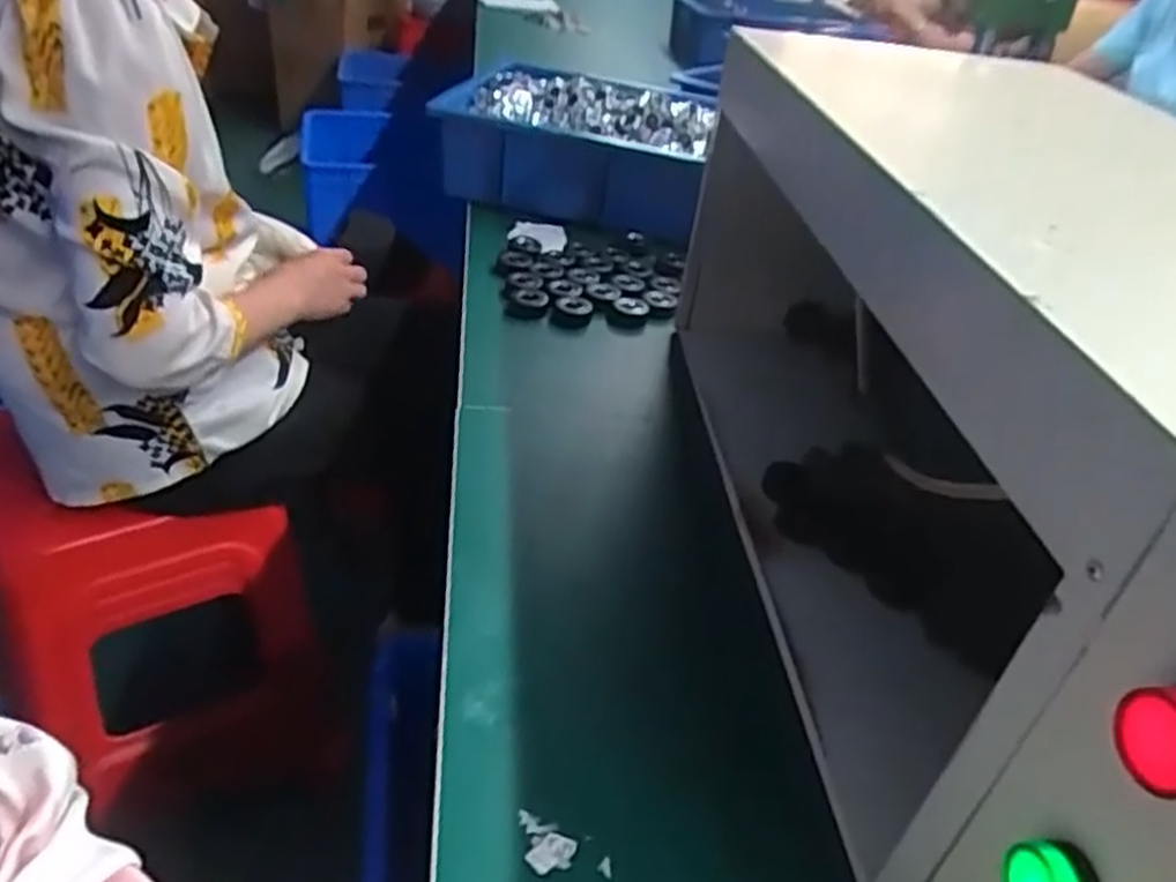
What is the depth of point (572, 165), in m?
1.013
